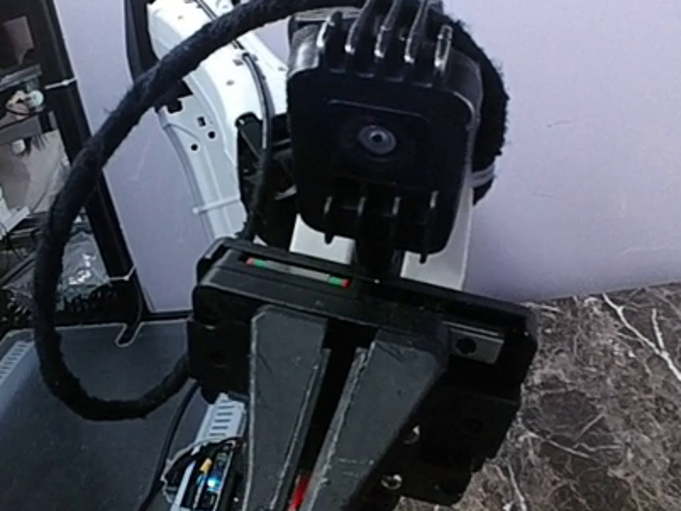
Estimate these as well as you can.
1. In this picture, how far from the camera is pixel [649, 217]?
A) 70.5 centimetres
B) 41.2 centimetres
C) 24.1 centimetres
A)
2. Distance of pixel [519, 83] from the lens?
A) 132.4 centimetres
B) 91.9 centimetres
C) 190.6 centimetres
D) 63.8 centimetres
D)
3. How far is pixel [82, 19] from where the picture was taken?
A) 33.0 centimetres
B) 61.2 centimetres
B)
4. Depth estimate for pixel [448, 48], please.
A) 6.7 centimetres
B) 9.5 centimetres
B)
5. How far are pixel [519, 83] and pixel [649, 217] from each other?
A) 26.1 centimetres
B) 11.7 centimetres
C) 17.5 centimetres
A)
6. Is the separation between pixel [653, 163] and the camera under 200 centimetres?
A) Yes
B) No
A)
